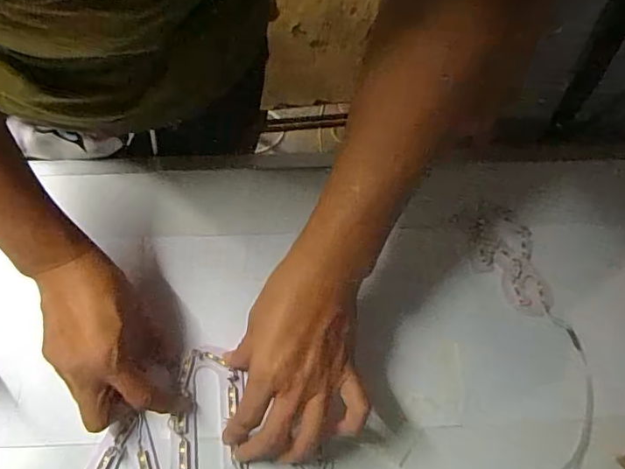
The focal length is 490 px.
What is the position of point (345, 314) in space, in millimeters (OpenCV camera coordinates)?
(22, 60, 374)

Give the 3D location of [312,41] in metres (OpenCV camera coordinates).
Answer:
(-0.008, -0.367, 0.975)

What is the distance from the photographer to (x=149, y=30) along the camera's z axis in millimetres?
349

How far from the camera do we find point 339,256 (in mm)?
363

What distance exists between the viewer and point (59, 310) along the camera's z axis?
0.34 meters

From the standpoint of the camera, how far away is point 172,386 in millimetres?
412

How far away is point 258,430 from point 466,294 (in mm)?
252

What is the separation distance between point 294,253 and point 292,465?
0.593 feet

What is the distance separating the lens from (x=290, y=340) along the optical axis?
0.36 m

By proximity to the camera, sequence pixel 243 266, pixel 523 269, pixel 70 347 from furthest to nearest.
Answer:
pixel 523 269, pixel 243 266, pixel 70 347

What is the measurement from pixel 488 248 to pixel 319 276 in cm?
24.0

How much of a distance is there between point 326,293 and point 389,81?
152mm

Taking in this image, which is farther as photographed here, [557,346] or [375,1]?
[375,1]

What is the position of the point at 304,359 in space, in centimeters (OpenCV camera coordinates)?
(-0.8, 9.1, 35.8)

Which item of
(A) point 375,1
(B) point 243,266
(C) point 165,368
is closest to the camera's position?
(C) point 165,368

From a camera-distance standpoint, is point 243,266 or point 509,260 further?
point 509,260

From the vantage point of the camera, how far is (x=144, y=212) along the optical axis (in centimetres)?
49.1

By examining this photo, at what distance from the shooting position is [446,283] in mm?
517

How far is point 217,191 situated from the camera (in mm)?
526

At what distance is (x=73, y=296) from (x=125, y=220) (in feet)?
0.54

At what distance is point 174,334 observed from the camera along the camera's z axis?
432mm

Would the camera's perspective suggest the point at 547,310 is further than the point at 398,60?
Yes

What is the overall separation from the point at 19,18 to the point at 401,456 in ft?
1.47
